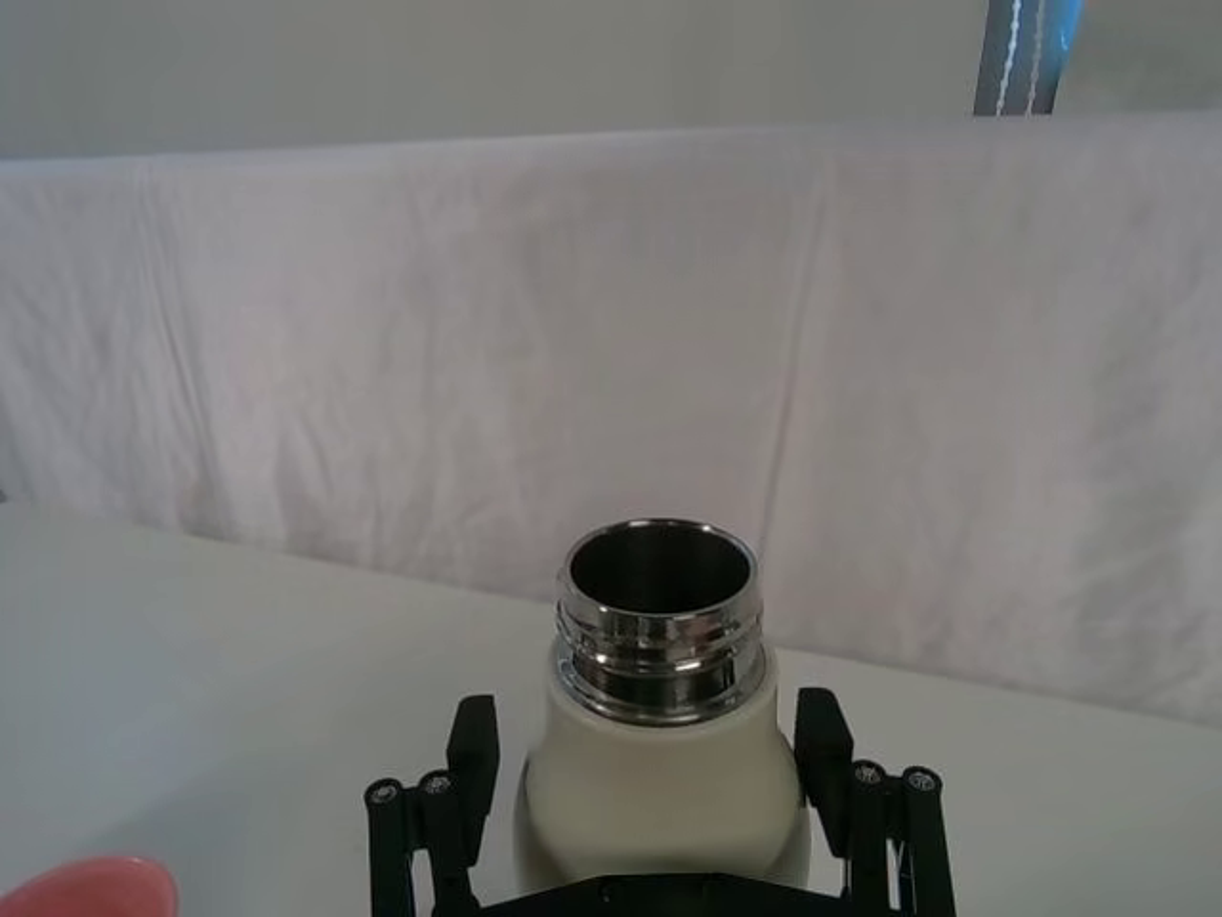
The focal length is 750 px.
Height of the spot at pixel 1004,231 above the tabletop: 0.248 meters.
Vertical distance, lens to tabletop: 0.301 meters.
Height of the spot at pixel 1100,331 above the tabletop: 0.195 meters.
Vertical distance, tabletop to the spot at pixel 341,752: 0.000 meters.
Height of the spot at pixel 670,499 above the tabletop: 0.063 meters.
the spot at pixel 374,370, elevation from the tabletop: 0.141 meters.
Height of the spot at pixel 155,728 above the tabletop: 0.000 meters.
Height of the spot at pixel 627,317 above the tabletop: 0.191 meters.
